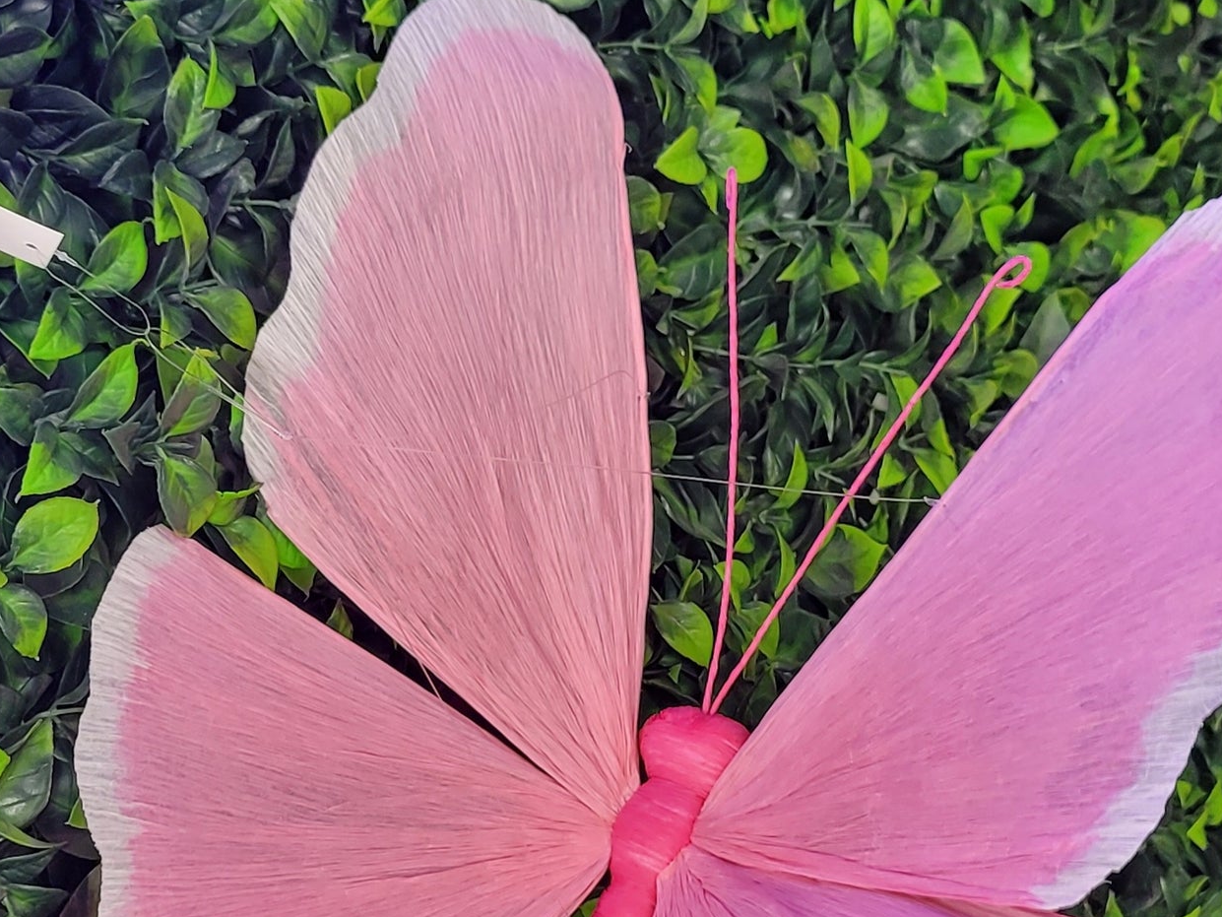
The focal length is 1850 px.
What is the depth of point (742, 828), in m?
0.448
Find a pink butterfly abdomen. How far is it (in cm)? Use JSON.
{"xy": [625, 907], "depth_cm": 44.9}
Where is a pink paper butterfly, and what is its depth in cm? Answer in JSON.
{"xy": [536, 623], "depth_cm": 45.3}
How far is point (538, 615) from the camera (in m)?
0.453
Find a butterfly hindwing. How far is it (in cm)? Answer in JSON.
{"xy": [298, 848], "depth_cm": 43.4}
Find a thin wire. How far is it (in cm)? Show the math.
Pixel: (736, 429)
Endpoints: (708, 708), (732, 169)
Size in the image = √((732 - 708)² + (708 - 169)²) = 540 px
True size ≈ 14.2 cm
Distance = focal length · true size / size in the image = 1850 · 14.2 / 540 = 48.6 cm
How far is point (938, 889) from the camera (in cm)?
43.2
